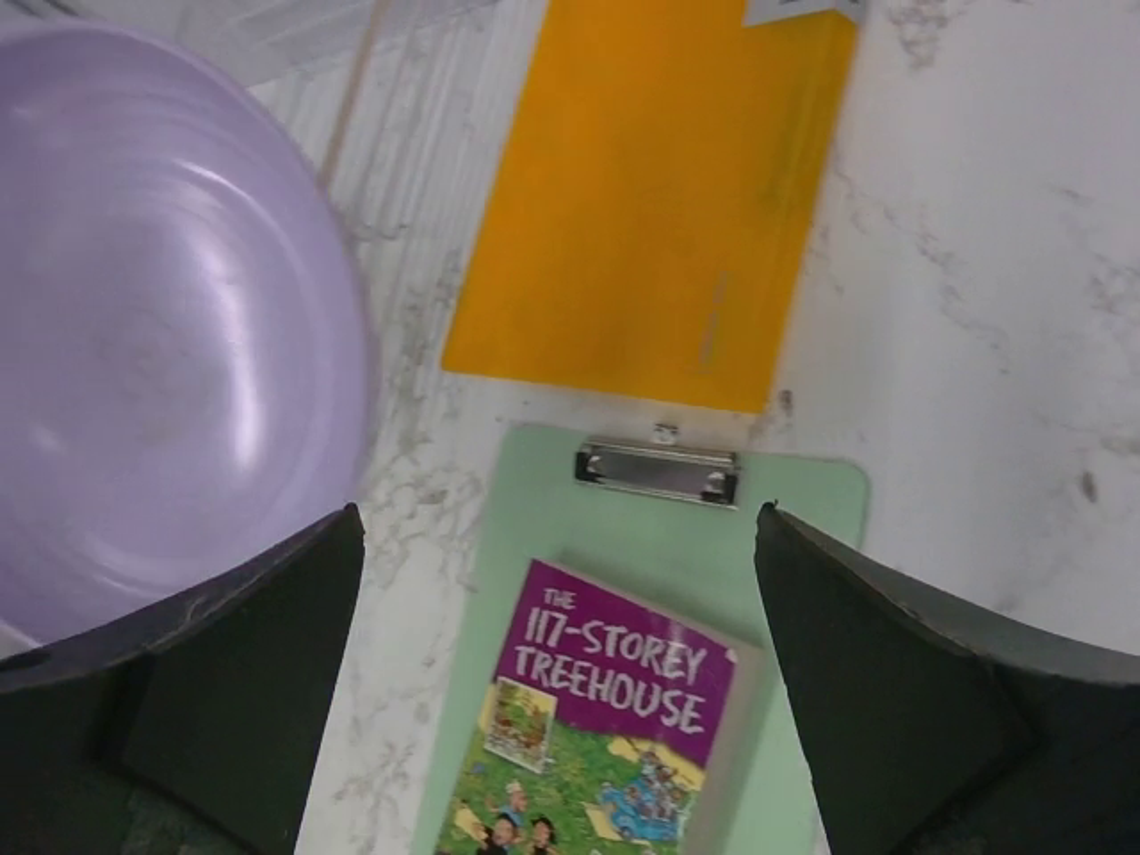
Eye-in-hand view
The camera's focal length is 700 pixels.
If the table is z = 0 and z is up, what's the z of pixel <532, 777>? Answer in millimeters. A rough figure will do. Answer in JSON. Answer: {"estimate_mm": 26}
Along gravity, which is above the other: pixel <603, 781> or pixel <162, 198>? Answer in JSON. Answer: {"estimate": "pixel <162, 198>"}
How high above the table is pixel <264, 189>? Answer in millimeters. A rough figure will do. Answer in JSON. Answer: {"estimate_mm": 238}
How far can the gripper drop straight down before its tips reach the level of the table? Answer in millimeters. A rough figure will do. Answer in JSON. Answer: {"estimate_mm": 214}
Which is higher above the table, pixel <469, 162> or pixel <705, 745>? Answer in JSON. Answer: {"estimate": "pixel <705, 745>"}
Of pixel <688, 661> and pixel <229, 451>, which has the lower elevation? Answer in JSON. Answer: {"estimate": "pixel <688, 661>"}
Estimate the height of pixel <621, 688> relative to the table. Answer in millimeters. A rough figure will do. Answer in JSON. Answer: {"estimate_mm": 27}
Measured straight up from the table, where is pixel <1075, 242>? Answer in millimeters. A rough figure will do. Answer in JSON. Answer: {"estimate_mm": 0}
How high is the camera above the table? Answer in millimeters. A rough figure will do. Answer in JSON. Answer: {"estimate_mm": 338}
